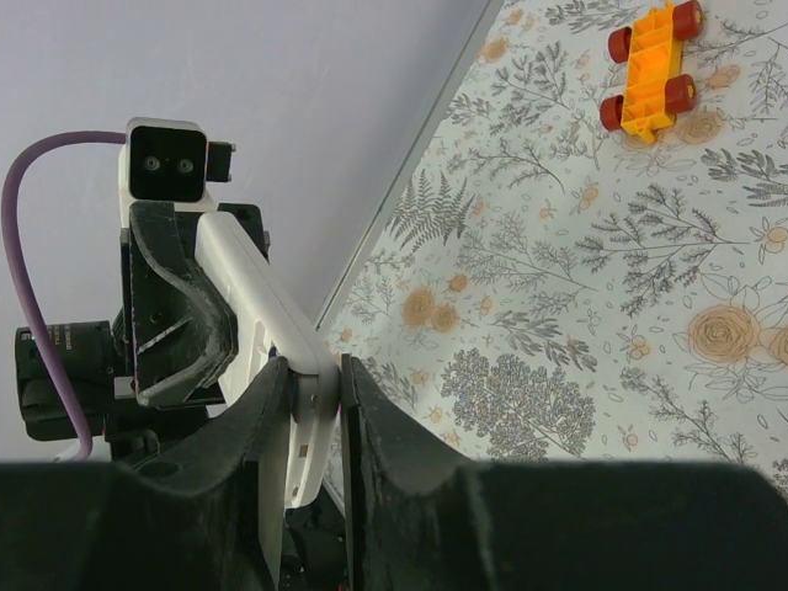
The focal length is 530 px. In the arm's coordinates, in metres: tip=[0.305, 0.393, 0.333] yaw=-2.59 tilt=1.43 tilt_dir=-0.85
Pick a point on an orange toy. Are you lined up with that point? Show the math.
Orange toy: at (644, 43)
Going straight down, the gripper lands at: (727, 478)
Offset right in the picture ≈ 0.052 m, after correcting for the viewing angle (in raw pixels, the point is left of the landing spot)
Offset up in the picture ≈ 0.329 m
Picture right, in the arm's axes = (cos(yaw), sin(yaw)) = (cos(-2.59), sin(-2.59)) = (-0.852, -0.524)
Picture up, in the arm's axes = (-sin(yaw), cos(yaw)) = (0.524, -0.852)
Move = offset right · picture right + offset up · picture up = 0.052 · (-0.852, -0.524) + 0.329 · (0.524, -0.852) = (0.128, -0.308) m
Target = tip + move = (0.305, 0.393) + (0.128, -0.308) = (0.433, 0.085) m
Length of the move = √(0.128² + (-0.308)²) = 0.334 m
Lined up (within 0.02 m)? 0.334 ≥ 0.02, so no
